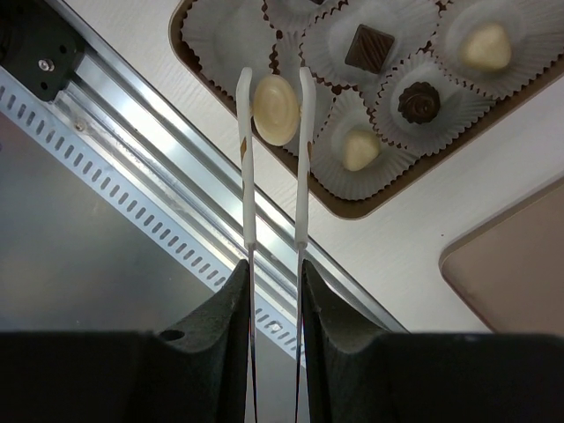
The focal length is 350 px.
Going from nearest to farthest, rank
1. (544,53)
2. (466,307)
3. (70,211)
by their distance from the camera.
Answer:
(544,53), (466,307), (70,211)

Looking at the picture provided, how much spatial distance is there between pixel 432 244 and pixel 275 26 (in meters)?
0.224

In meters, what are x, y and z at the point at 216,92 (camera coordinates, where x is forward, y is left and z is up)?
(0.236, 0.044, 0.082)

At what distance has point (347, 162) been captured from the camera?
0.896ft

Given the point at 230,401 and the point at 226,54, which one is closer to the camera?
the point at 230,401

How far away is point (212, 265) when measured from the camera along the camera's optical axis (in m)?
0.365

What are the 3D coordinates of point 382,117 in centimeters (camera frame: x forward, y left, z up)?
(24.3, -7.3, 6.7)

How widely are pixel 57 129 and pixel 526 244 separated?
435 millimetres

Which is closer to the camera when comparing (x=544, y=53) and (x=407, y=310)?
(x=544, y=53)

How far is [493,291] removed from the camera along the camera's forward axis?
1.049 ft

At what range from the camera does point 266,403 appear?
461mm

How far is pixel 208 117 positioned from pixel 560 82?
26.2 cm

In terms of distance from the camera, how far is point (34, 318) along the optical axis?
46.1 cm

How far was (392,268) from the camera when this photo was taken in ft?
1.085

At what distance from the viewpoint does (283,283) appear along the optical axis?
36.2cm

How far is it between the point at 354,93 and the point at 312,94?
8.1cm

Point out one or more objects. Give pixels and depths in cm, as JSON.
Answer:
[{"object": "pale cream chocolate", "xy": [276, 97], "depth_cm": 18.6}, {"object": "brown box", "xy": [370, 206], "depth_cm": 25.1}]

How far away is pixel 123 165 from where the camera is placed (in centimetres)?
32.6
